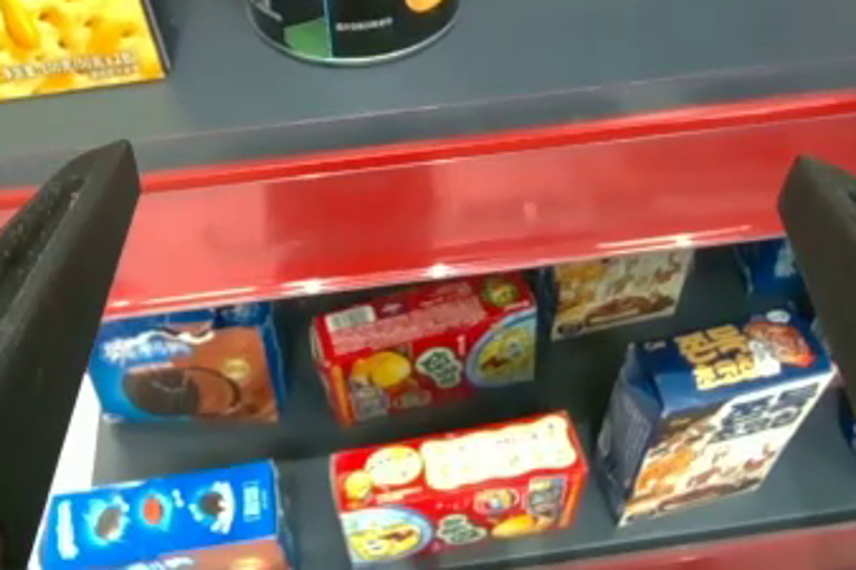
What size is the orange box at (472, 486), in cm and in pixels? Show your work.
Physical size ≈ 14.3 cm
Opposite edges: (340, 511), (586, 465)
Apparent size = √((586 − 340)² + (511 − 465)²) = 250 px
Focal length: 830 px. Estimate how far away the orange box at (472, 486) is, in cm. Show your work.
Depth = focal length × physical size ÷ apparent size = 830 × 14.3 ÷ 250 = 47.5 cm
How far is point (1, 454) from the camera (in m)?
0.085
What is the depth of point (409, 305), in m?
0.515
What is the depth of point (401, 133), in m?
0.221
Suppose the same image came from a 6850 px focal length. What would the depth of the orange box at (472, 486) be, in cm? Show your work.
Depth = focal length × physical size ÷ apparent size = 6850 × 14.3 ÷ 250 = 391.8 cm
